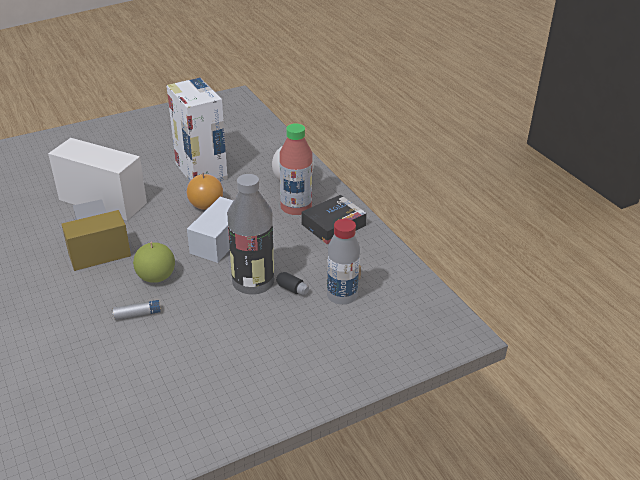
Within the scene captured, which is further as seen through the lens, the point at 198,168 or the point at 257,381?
the point at 198,168

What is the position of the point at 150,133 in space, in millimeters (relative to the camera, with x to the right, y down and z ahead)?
(-334, -210, 1516)

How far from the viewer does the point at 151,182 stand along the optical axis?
4.523 ft

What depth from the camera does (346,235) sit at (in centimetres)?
106.2

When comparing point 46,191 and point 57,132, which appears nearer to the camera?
point 46,191

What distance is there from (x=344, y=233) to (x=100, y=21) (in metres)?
3.269

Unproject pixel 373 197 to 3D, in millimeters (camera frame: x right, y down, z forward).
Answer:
(187, -149, 2696)

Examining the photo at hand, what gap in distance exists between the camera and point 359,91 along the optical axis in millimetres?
3337

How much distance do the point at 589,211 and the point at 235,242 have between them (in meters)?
1.874

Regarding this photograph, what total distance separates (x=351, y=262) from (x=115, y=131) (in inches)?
26.47

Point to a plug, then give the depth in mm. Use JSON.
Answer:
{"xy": [292, 283], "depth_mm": 1134}

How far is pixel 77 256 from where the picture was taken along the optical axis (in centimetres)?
116.8

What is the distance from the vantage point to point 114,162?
125.3cm

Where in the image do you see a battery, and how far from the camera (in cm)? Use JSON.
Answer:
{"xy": [136, 310], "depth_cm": 109.2}

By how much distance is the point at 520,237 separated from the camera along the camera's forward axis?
8.280 feet

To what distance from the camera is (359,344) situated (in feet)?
3.495

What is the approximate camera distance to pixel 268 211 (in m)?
1.083

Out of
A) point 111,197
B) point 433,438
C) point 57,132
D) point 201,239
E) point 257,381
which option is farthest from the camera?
point 433,438

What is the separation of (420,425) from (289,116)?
1.617 m
